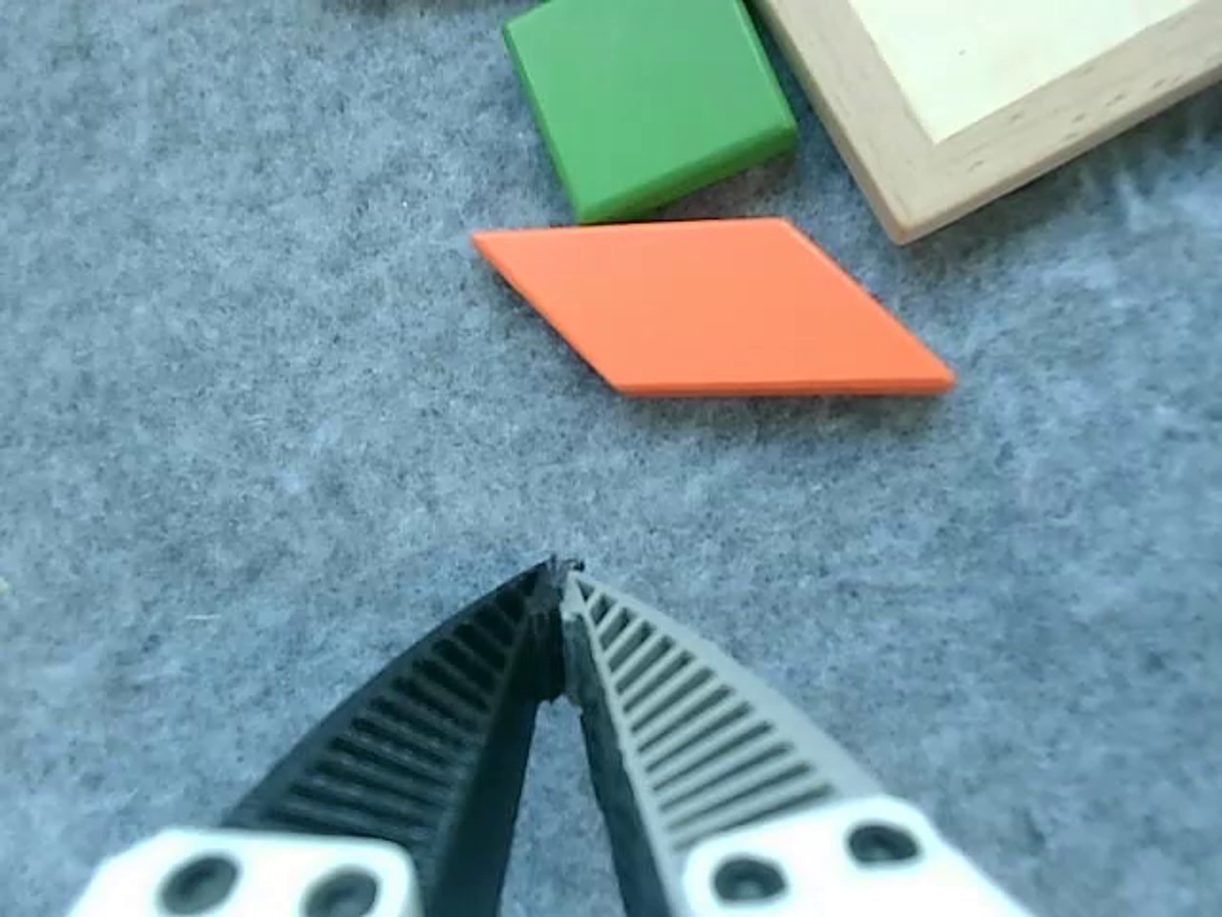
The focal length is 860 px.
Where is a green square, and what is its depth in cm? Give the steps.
Position in the image: (650, 96)
Endpoints: (540, 131), (761, 40)
Size in pixels = sqrt((761 - 540)**2 + (131 - 40)**2) = 239 px
True size ~ 3.5 cm
Depth = focal length * true size / size in pixels = 860 * 3.5 / 239 = 12.6 cm
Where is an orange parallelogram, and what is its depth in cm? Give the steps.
Position in the image: (716, 304)
Endpoints: (712, 221), (715, 396)
Size in pixels = sqrt((715 - 712)**2 + (396 - 221)**2) = 175 px
True size ~ 2.5 cm
Depth = focal length * true size / size in pixels = 860 * 2.5 / 175 = 12.3 cm
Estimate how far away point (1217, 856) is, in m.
0.116
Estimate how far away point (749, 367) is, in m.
0.123
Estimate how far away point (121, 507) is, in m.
0.152
